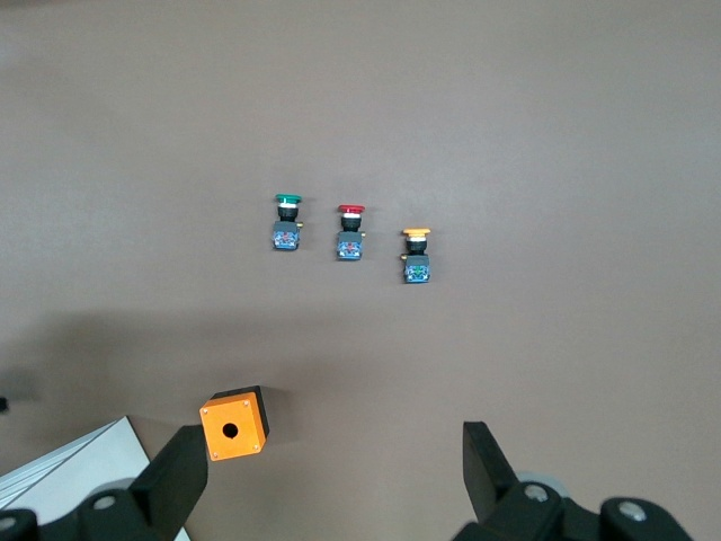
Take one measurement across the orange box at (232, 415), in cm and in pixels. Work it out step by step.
Actual span ≈ 9.1 cm
Edges: (228, 392), (241, 456)
Span in the image = √((241 − 228)² + (456 − 392)²) = 65 px
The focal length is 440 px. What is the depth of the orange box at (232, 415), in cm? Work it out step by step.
Depth = focal length × actual span ÷ span in the image = 440 × 9.1 ÷ 65 = 61.6 cm
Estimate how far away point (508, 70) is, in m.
0.627
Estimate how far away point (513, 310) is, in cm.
65.5
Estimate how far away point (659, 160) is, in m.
0.637
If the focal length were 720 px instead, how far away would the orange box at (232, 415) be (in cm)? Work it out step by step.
Depth = focal length × actual span ÷ span in the image = 720 × 9.1 ÷ 65 = 100.8 cm
